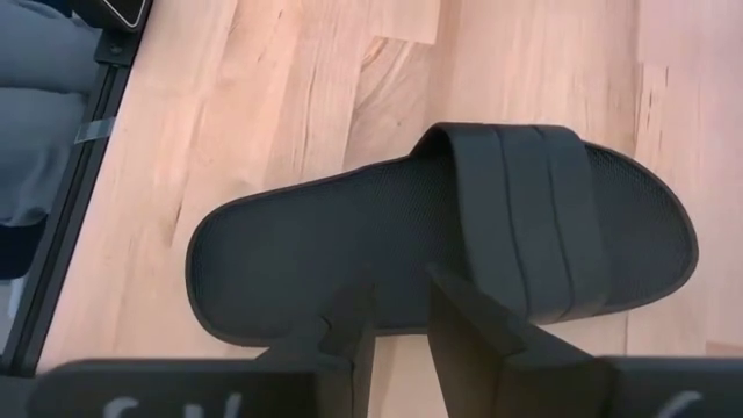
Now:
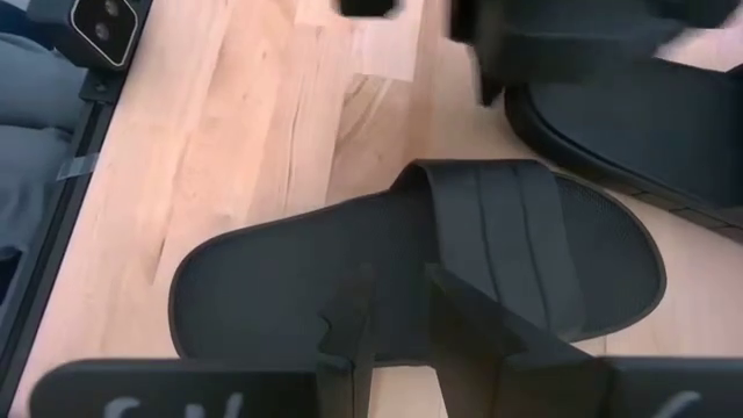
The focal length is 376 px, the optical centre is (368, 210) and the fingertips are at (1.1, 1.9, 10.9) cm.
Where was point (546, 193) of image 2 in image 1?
[576, 161]
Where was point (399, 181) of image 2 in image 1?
[420, 146]
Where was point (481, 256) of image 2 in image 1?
[504, 225]
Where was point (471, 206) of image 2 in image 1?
[496, 174]
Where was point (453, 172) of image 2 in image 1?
[477, 137]
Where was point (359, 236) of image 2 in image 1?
[378, 201]
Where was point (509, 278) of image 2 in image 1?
[532, 248]
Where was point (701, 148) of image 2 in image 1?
out of view
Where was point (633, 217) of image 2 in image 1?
[667, 189]
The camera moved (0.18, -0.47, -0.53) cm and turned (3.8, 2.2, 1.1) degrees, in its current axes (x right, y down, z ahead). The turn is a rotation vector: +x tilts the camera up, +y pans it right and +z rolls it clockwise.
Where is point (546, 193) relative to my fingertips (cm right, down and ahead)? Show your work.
Same point in image 1: (576, 161)
Lens distortion: small, but the parallax is too slight for a reliable depth
Depth ≈ 19.3 cm
Right of the camera = (x - centre x) × depth / focal length = (546 - 368) × 19.3 / 376 = 9.1 cm
Down from the camera = (y - centre y) × depth / focal length = (193 - 210) × 19.3 / 376 = -0.9 cm
From the fingertips = (right, down, depth) - fingertips = (9.1, -0.9, 19.3) - (1.1, 1.9, 10.9) = (8.0, -2.8, 8.4) cm
Would the fingertips close on that exact spot? no
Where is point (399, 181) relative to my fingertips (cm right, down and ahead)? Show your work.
Same point in image 1: (420, 146)
Lens distortion: small
Corrected for the turn = (420, 146) rotated by (-3.8, -2.2, -1.1) degrees = (404, 171)
Disparity in y = 171 - 181 = -10 px
Pixels from centre = 171 - 210 = -39 px
Depth = (focal length × move down - pixels from centre × move ahead) / disparity = (376 × (-0.47) - (-39) × (-0.53)) / (-10) = (-176.72 - 20.67) / (-10) = -197.39 / (-10) = 19.7 cm
Right of the camera = (x - centre x) × depth / focal length = (399 - 368) × 19.7 / 376 = 1.6 cm
Down from the camera = (y - centre y) × depth / focal length = (181 - 210) × 19.7 / 376 = -1.5 cm
From the fingertips = (right, down, depth) - fingertips = (1.6, -1.5, 19.7) - (1.1, 1.9, 10.9) = (0.5, -3.4, 8.8) cm
Would the fingertips close on that exact spot? no
